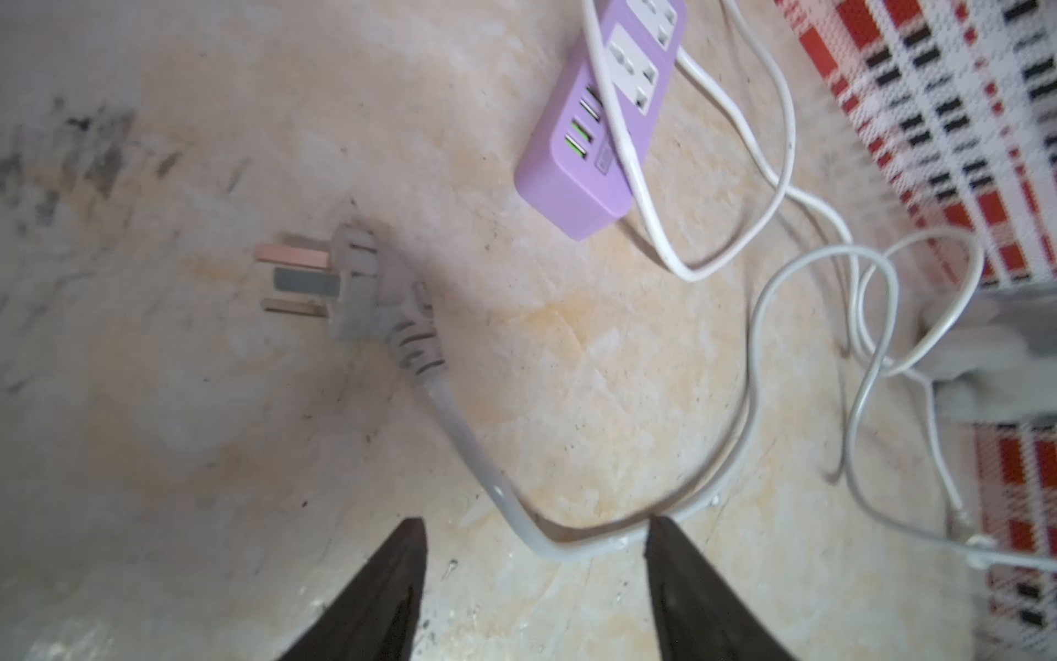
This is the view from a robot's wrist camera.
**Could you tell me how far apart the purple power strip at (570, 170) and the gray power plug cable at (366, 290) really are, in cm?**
9.6 cm

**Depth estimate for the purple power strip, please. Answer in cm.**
16.1 cm

